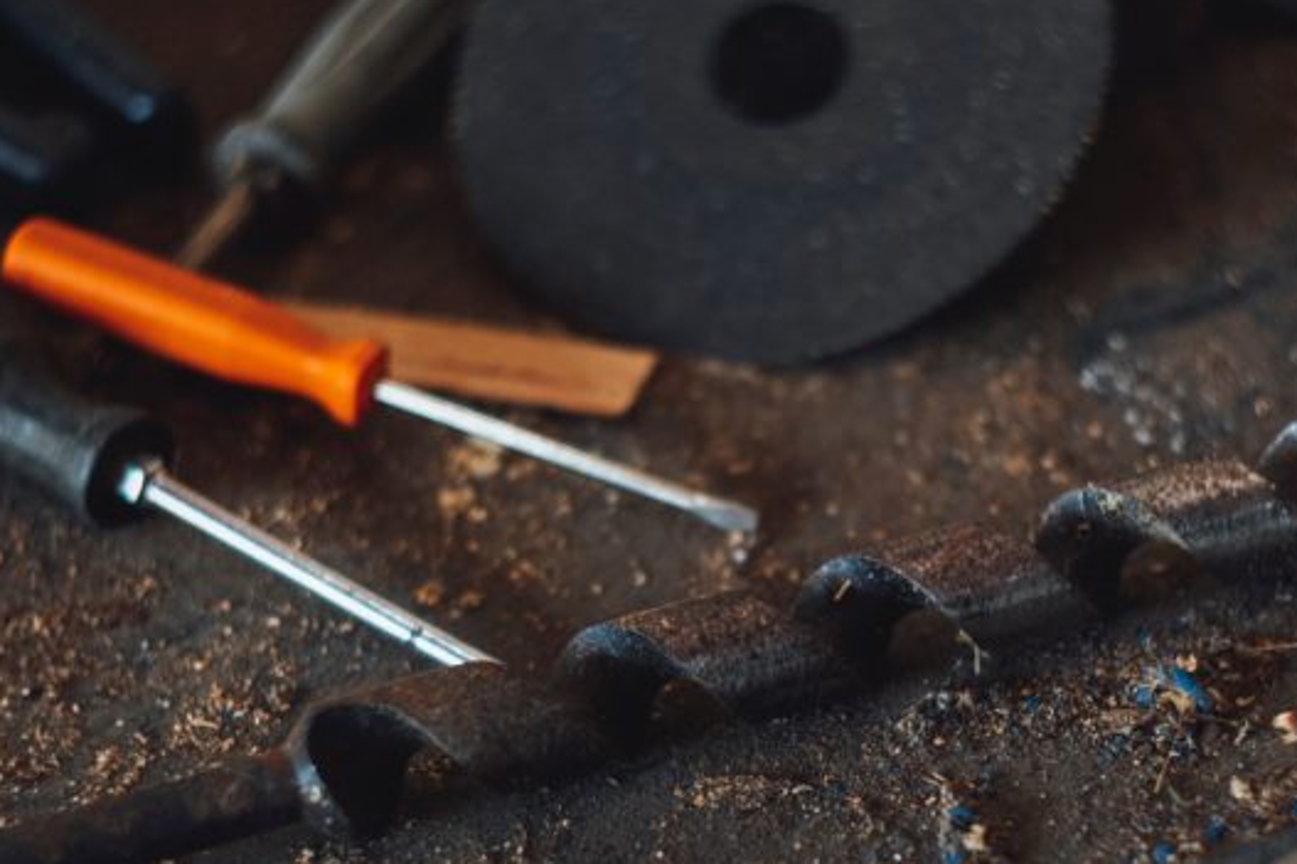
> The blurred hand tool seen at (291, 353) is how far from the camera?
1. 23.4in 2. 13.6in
1.
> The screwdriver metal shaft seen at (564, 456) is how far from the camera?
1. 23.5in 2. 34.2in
1.
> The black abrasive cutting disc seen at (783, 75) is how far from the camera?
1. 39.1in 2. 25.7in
2.
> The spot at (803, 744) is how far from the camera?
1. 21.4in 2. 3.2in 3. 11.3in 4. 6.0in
1.
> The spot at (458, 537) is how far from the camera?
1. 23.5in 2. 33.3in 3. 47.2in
1.
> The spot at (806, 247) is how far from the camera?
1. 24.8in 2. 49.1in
1.
